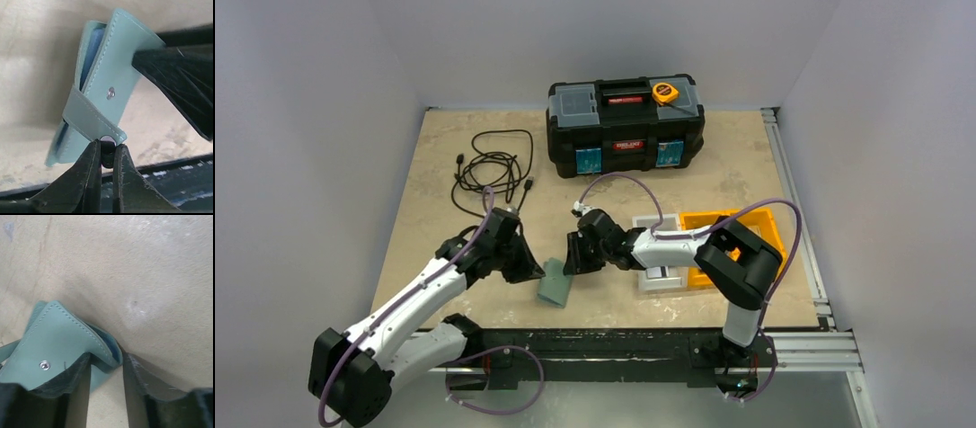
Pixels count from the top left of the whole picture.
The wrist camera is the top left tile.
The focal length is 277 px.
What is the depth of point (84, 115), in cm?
15.2
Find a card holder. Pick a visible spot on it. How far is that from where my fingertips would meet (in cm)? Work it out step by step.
Where the fingertips would meet: pixel (109, 148), depth ≈ 14.8 cm
Card holder: pixel (105, 69), depth ≈ 17.5 cm
Forward = object depth − fingertip depth = 17.5 − 14.8 = 2.7 cm
Right of the fingertips ≈ -0.4 cm
Down from the fingertips ≈ -4.6 cm
Distance = √(forward² + right² + down²) = √(2.7² + (-0.4)² + (-4.6)²) = 5.3 cm
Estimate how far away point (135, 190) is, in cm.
8.3
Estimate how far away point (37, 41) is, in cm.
18.3
